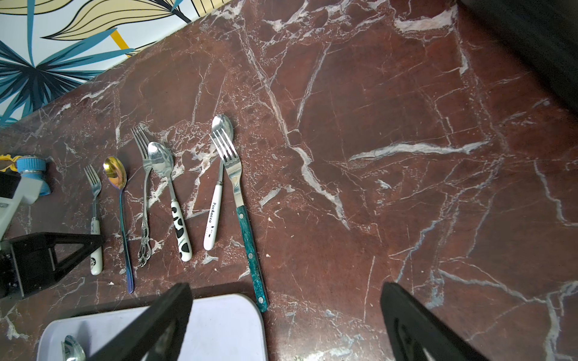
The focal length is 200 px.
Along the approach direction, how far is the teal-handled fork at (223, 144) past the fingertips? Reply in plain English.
Approx. 21 cm.

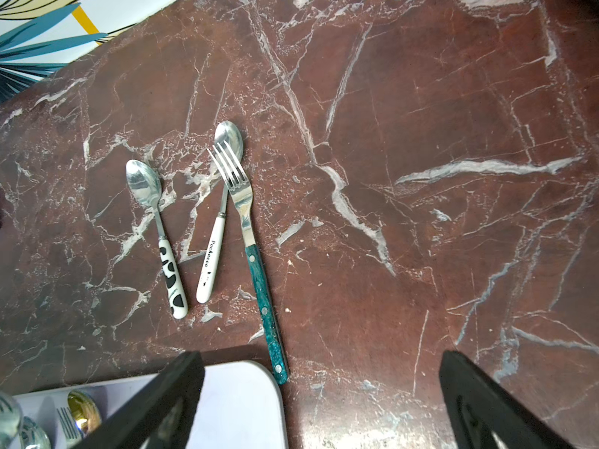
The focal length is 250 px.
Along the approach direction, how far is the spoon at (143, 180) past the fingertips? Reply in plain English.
Approx. 21 cm.

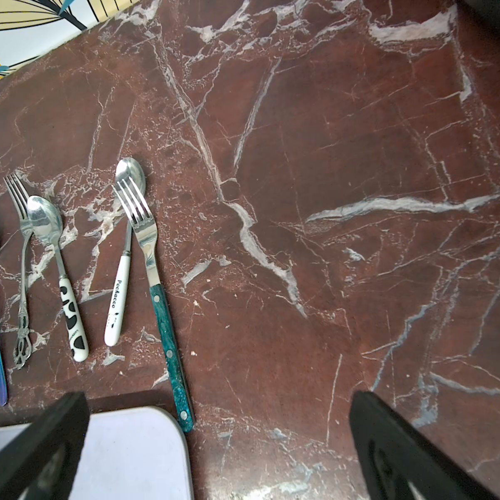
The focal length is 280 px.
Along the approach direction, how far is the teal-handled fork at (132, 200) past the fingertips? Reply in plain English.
Approx. 21 cm.

